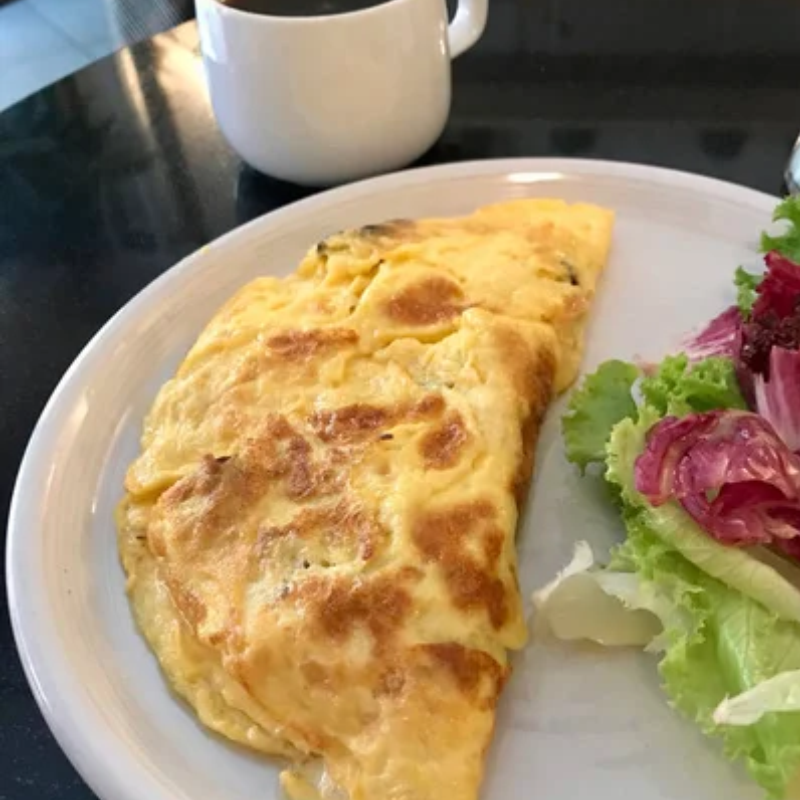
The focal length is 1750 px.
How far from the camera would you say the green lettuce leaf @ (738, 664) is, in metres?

roughly 0.456 m

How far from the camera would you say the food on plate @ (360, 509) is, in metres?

roughly 0.487 m

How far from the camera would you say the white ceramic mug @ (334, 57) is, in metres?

roughly 0.579 m

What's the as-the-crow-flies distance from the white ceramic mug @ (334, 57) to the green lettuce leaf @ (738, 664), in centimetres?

roughly 25.1 cm

